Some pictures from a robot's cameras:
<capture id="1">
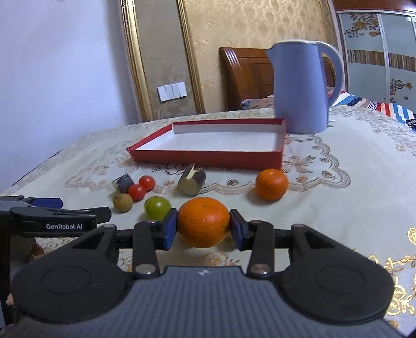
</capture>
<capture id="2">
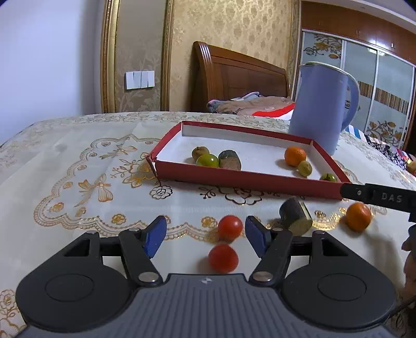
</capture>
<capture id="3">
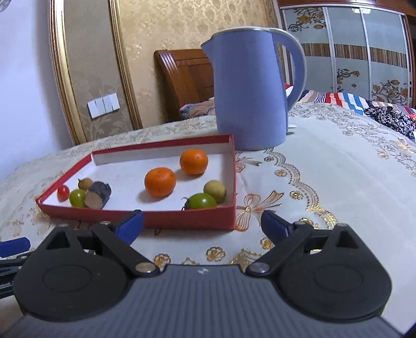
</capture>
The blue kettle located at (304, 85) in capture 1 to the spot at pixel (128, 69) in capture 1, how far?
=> About 97.5 cm
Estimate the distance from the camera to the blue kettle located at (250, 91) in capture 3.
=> About 32.3 cm
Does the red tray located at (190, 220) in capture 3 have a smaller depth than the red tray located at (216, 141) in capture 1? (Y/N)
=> Y
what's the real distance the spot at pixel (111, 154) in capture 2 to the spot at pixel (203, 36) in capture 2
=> About 121.7 cm
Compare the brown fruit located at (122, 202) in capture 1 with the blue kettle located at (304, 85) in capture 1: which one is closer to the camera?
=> The brown fruit
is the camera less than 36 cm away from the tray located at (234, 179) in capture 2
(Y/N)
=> Y
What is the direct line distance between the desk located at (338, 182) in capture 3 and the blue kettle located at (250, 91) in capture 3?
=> About 21.4 cm
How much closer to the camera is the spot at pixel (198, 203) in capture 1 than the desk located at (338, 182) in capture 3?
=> 9.0 cm
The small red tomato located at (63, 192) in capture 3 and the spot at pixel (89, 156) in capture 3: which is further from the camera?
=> The spot at pixel (89, 156) in capture 3
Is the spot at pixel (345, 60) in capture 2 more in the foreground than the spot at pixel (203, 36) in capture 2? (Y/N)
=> N
